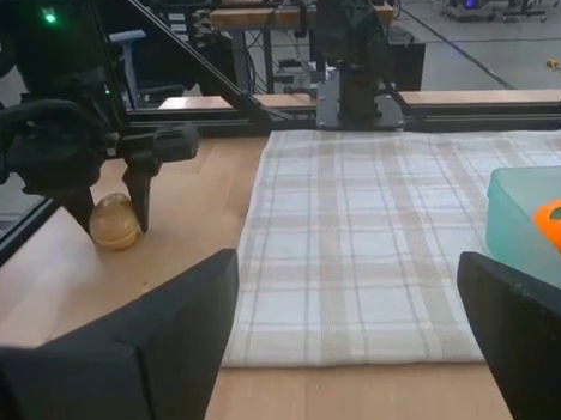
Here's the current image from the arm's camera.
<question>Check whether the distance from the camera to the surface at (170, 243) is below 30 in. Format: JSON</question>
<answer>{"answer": true}</answer>
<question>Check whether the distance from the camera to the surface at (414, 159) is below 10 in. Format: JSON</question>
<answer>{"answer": false}</answer>
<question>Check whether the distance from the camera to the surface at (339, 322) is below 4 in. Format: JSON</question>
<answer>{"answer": false}</answer>
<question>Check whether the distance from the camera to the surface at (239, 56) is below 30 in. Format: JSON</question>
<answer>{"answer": false}</answer>
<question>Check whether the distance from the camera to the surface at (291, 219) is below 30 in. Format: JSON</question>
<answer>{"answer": true}</answer>
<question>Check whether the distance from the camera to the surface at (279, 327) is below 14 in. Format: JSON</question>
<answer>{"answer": true}</answer>
